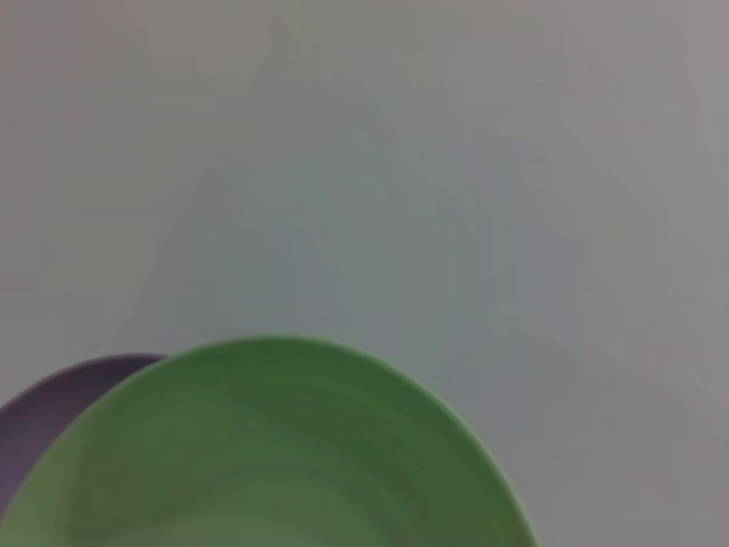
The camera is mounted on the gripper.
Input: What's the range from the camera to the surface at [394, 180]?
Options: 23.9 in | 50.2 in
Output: 23.9 in
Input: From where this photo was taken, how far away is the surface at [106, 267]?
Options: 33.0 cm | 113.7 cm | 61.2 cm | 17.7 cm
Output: 61.2 cm
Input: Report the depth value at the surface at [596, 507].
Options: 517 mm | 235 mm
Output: 517 mm
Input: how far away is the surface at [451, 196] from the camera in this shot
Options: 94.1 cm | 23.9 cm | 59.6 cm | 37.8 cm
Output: 59.6 cm
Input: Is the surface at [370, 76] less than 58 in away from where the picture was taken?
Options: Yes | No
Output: Yes
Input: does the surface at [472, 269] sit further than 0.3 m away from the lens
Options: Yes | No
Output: Yes
